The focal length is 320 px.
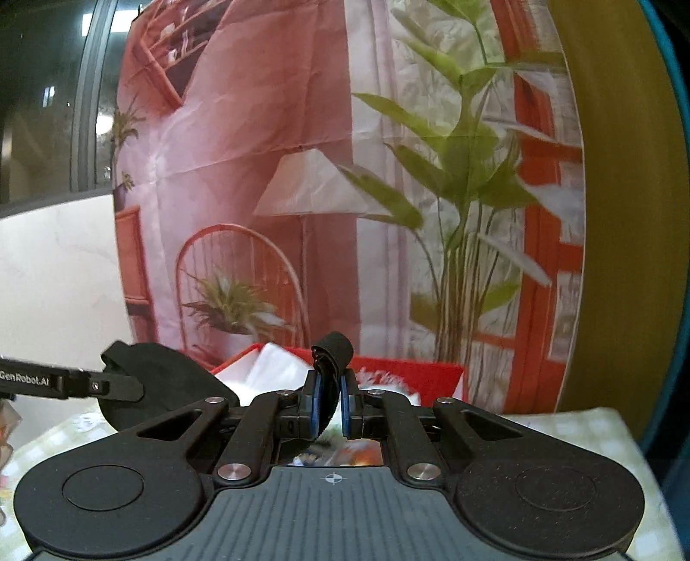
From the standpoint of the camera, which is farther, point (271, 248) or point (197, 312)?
point (197, 312)

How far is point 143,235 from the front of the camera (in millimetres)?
846

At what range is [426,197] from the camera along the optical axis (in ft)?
1.60

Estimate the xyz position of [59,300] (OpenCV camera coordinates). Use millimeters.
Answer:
(-1002, -8, 895)

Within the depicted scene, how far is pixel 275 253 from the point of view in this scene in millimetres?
646

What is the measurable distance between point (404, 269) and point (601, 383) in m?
0.44

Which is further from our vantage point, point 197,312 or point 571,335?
point 197,312

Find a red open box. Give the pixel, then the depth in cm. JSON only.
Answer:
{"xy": [431, 373], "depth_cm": 38.4}

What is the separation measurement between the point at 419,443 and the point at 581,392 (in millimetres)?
586

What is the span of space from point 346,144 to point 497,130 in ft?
0.86

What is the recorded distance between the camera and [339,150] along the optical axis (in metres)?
0.53

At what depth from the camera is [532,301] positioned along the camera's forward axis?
45.0cm

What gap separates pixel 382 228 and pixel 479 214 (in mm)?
167

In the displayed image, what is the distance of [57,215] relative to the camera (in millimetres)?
862

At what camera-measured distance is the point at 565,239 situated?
1.315 ft

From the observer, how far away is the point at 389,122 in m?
0.48

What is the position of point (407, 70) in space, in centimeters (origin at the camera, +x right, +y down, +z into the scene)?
(13.5, -39.4, 43.6)

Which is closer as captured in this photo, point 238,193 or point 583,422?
point 583,422
